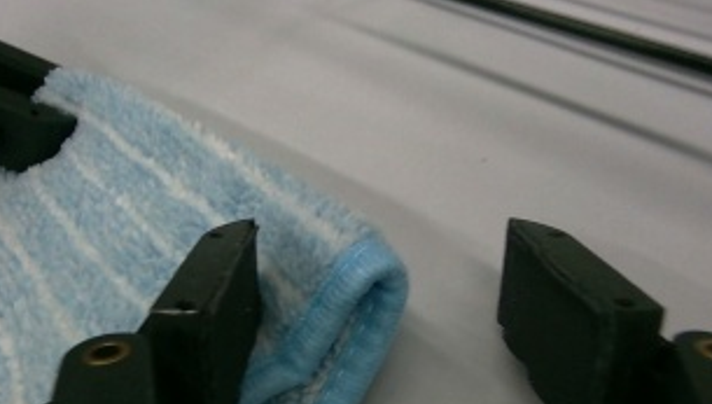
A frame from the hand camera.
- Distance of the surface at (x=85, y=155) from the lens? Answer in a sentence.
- Along the camera's viewing axis, the surface at (x=85, y=155) is 14.9 centimeters out.
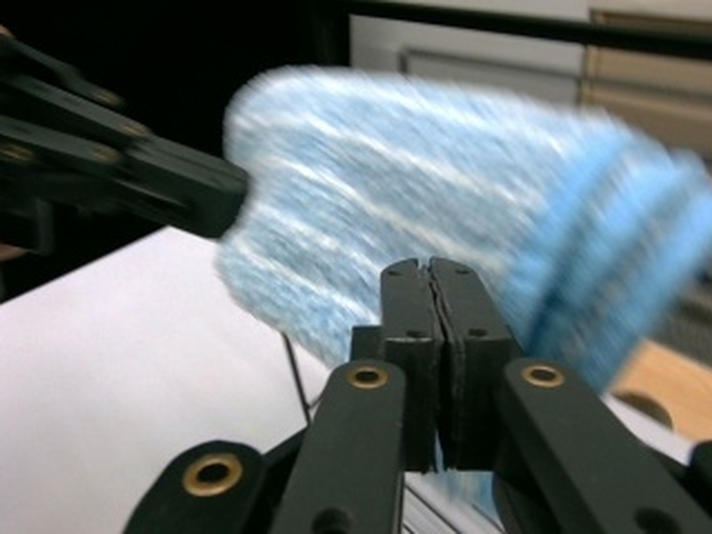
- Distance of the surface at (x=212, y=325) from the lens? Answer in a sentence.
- Along the camera's viewing axis, the surface at (x=212, y=325) is 48.7 centimeters out.
